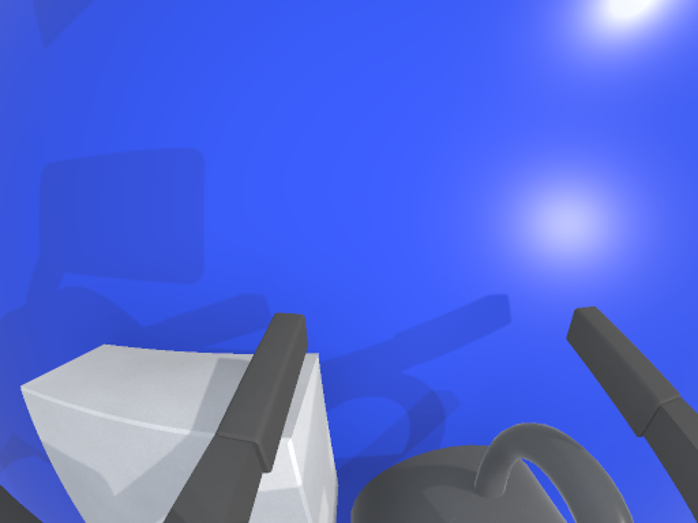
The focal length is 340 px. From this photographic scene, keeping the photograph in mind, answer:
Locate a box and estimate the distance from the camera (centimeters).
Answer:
(162, 433), 6.1 centimeters

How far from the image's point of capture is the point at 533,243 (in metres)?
0.10

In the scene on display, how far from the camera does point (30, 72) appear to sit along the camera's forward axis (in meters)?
0.10

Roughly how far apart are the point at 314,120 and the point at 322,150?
0.033ft

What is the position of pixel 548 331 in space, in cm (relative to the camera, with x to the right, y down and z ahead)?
(6.9, 2.6, 10.3)

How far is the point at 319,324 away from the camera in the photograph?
105 mm

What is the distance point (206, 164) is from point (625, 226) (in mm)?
151

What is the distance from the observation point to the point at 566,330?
0.337 ft

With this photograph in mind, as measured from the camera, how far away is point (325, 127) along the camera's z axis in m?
0.10

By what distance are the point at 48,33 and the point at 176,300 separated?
15.5 cm

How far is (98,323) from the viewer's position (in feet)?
0.36

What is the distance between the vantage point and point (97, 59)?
0.10 metres

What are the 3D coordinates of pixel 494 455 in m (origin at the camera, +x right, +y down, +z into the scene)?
(0.039, 0.056, 0.080)

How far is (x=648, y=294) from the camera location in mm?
100

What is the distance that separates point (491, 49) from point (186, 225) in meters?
0.12
